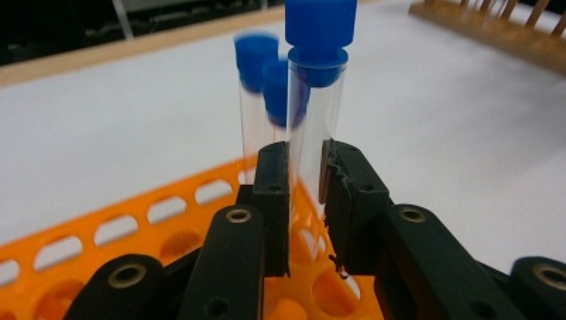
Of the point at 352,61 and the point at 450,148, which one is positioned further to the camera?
the point at 352,61

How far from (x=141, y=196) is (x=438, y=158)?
0.208m

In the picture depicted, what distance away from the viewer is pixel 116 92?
0.966ft

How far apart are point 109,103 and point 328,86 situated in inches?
10.91

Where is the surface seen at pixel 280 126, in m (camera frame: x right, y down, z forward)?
(-0.001, -0.010, 0.089)

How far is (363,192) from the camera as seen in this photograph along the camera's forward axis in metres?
0.071

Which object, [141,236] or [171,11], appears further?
[171,11]

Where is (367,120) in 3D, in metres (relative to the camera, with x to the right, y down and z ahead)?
(0.073, -0.034, 0.267)

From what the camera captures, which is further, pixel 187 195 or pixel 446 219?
pixel 446 219

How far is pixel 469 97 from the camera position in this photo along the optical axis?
0.295 metres

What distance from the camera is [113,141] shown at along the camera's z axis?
24.4 centimetres

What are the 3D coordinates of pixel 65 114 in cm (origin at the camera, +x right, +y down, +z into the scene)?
(-19.4, -4.0, 26.8)

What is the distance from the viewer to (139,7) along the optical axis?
148.4cm

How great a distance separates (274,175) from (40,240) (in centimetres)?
11.6

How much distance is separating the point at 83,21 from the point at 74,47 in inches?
18.49

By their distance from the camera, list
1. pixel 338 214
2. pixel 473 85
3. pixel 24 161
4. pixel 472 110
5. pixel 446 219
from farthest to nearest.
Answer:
pixel 473 85 > pixel 472 110 > pixel 24 161 > pixel 446 219 > pixel 338 214

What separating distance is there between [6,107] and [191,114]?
172 millimetres

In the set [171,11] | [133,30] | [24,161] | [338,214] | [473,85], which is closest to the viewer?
[338,214]

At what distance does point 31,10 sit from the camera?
4.476 ft

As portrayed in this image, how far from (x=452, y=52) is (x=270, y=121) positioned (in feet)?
1.173

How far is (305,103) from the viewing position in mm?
69

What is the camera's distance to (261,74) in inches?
4.07

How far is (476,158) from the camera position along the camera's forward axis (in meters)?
0.236
